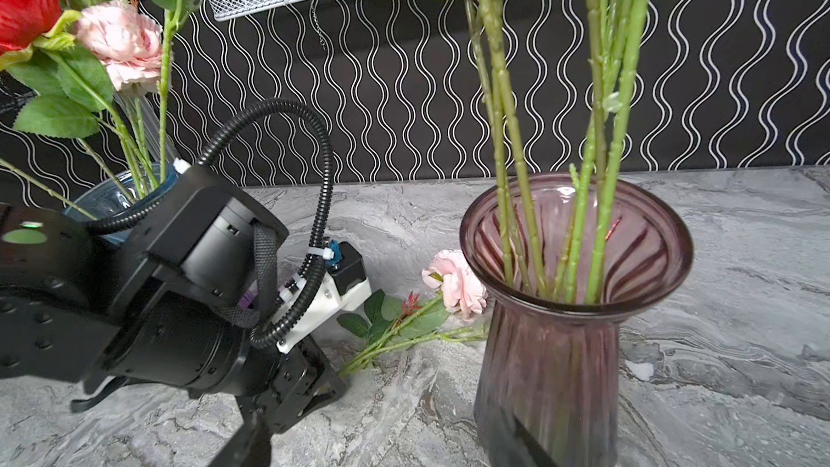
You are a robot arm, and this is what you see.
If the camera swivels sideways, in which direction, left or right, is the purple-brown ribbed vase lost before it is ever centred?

Left.

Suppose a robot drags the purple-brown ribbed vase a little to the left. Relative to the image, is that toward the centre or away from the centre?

Toward the centre.

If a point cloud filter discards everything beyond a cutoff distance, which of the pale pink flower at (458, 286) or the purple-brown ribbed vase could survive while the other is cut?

The purple-brown ribbed vase.

